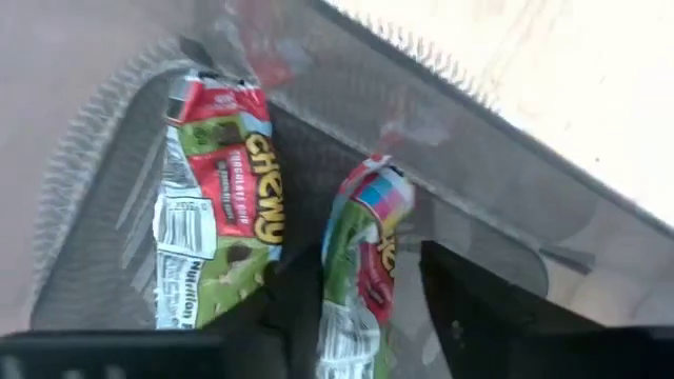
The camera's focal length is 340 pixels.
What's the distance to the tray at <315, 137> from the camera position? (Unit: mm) 118 mm
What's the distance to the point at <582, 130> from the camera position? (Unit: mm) 142 mm
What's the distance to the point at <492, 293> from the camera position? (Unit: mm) 71 mm
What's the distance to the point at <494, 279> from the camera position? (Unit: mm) 77 mm
